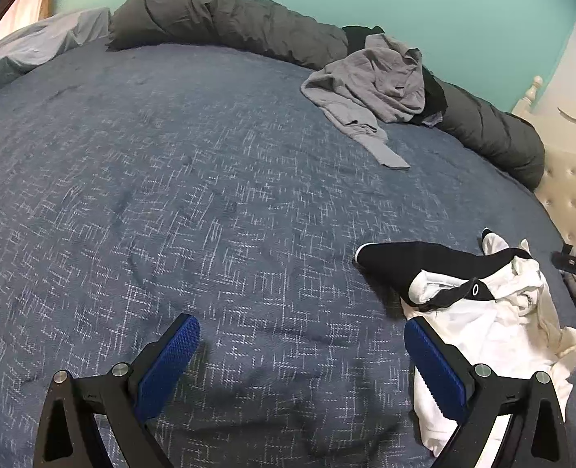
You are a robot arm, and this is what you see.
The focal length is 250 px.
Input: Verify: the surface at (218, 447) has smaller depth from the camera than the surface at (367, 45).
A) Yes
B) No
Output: A)
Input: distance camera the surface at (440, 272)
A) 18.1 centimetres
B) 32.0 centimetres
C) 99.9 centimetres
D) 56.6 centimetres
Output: A)
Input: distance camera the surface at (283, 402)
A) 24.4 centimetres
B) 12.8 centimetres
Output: B)
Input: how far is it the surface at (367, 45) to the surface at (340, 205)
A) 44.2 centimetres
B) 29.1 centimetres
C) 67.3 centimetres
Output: C)
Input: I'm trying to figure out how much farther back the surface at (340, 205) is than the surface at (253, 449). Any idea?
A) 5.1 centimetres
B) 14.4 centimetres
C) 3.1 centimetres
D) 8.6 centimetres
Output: B)
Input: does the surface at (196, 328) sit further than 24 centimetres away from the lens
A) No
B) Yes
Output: A)
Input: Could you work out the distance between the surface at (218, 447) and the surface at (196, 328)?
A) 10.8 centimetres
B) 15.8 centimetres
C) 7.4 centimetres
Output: C)
